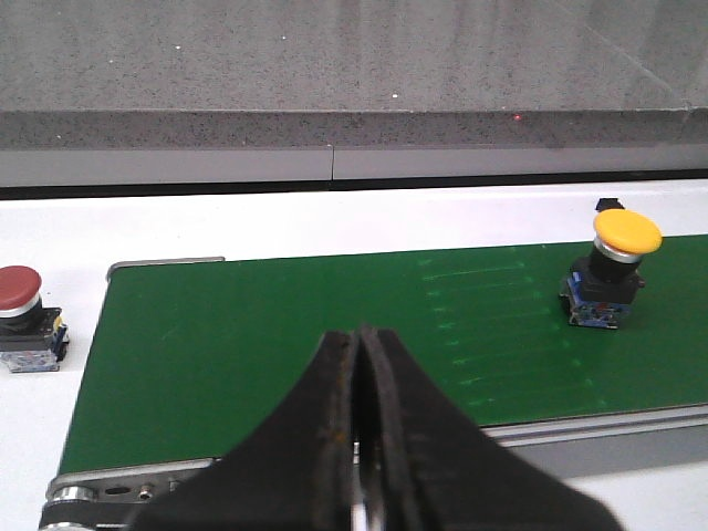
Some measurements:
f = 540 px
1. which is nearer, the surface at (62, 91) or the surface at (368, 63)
surface at (62, 91)
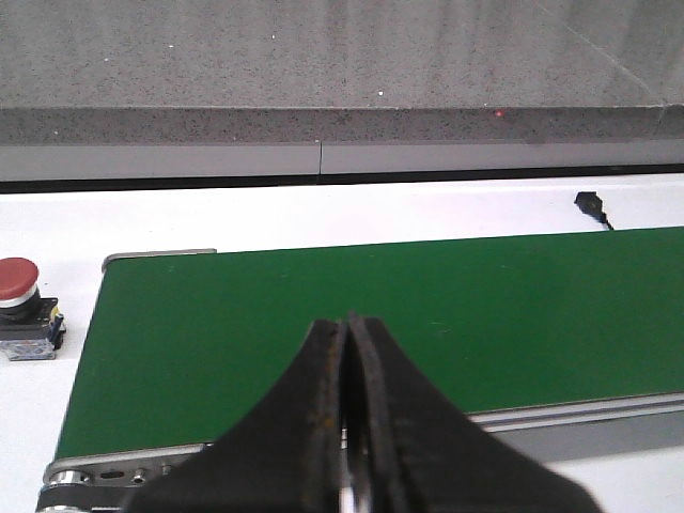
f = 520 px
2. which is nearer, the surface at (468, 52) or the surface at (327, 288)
surface at (327, 288)
